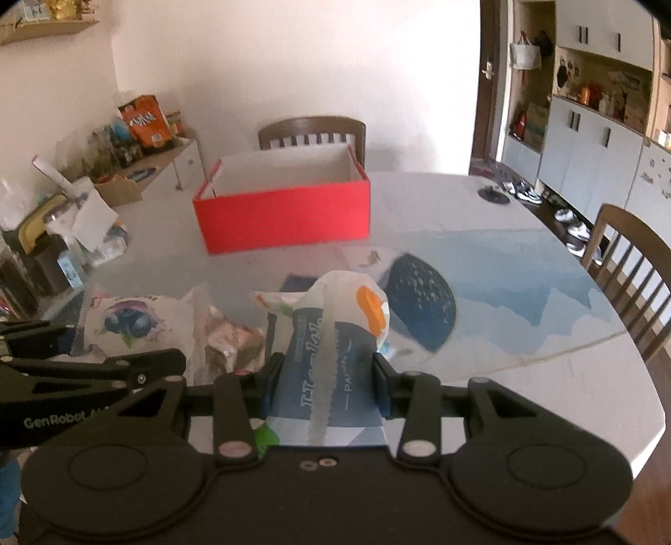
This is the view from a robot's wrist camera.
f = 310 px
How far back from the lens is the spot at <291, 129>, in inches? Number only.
47
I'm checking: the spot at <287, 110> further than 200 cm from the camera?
No
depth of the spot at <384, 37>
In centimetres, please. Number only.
97
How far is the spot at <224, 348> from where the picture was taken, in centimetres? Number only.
31
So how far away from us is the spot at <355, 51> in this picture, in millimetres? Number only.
1009
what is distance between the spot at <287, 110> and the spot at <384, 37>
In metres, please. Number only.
0.53
